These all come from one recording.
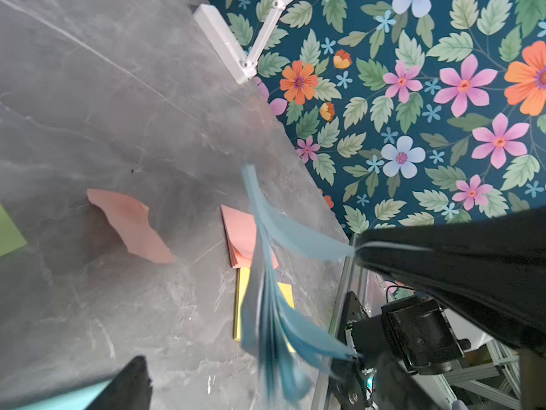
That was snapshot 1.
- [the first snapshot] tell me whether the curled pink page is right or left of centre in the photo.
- left
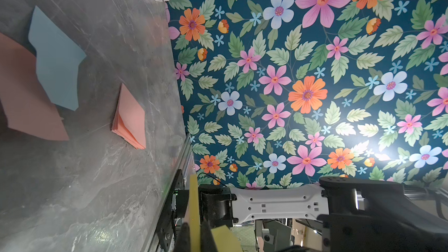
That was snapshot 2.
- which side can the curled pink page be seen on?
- left
